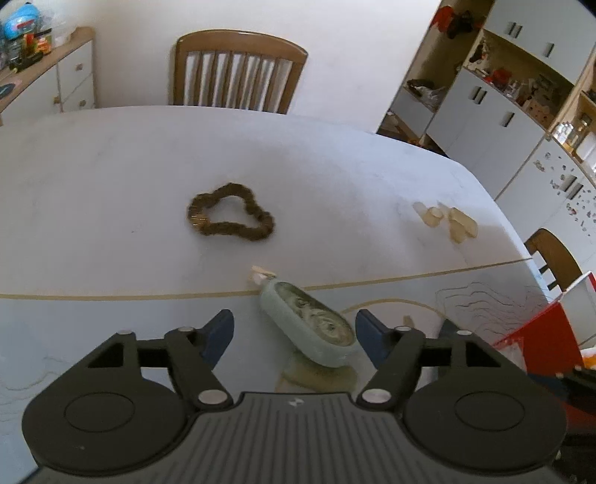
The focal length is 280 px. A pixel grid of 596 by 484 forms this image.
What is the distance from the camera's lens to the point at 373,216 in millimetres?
323

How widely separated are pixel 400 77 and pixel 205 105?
0.87m

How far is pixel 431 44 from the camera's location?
2071 mm

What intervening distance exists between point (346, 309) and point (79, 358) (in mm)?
219

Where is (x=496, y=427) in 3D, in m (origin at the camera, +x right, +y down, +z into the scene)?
(0.045, 0.040, 0.040)

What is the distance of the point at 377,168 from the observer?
396 millimetres

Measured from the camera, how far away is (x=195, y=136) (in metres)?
0.32

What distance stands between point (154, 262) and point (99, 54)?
1.00 meters

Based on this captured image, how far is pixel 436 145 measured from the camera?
2.32 m

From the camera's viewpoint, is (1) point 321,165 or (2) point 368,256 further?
(1) point 321,165

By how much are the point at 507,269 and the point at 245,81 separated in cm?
99.5

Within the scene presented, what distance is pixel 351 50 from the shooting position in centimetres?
91.1

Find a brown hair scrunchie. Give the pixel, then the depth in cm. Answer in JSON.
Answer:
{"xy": [231, 218], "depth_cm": 25.9}

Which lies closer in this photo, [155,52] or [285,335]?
[285,335]

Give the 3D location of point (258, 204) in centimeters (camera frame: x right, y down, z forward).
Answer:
(-3.8, -4.5, 27.9)

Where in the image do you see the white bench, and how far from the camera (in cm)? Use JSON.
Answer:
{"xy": [111, 178], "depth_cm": 24.5}

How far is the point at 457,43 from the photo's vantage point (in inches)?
76.19

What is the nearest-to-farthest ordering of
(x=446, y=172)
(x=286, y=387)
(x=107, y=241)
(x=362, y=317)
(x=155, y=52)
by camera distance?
(x=362, y=317) → (x=286, y=387) → (x=107, y=241) → (x=446, y=172) → (x=155, y=52)

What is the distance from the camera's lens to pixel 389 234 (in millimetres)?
312

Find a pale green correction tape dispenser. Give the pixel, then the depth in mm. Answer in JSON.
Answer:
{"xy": [308, 328], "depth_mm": 178}
